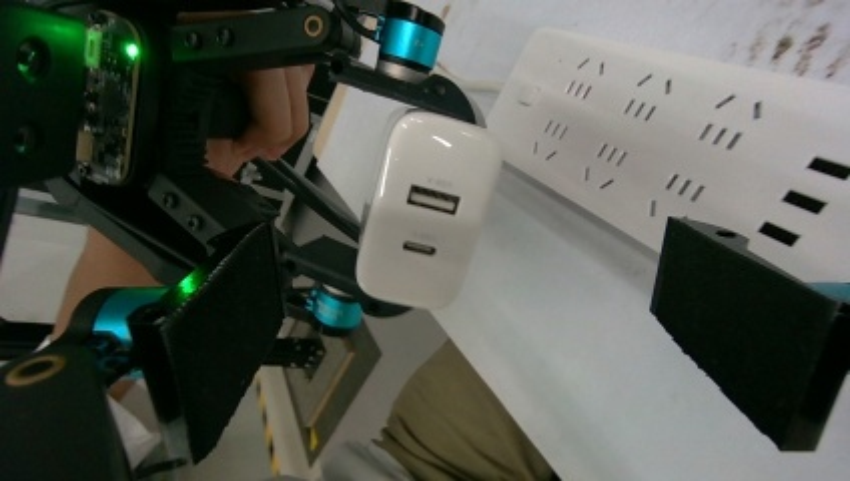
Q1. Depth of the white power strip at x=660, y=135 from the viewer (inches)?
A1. ~8.2 in

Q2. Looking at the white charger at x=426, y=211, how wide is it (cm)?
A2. ~2.7 cm

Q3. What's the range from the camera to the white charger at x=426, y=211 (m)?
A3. ~0.107 m

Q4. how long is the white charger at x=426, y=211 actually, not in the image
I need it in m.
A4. ~0.049 m

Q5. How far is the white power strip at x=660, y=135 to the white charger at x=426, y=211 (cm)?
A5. ~15.7 cm

